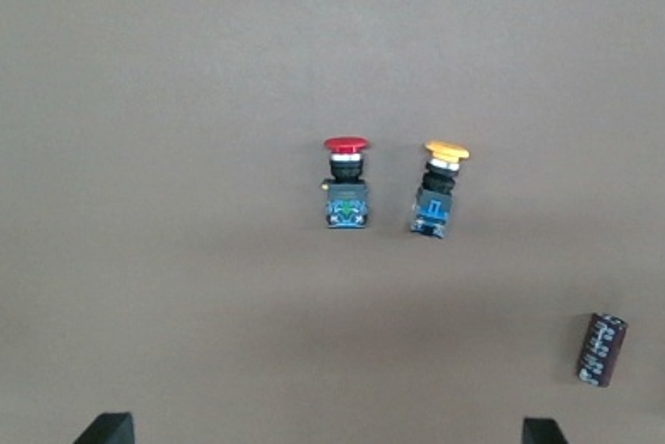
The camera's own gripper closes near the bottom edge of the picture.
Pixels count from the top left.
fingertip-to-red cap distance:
16.7 inches
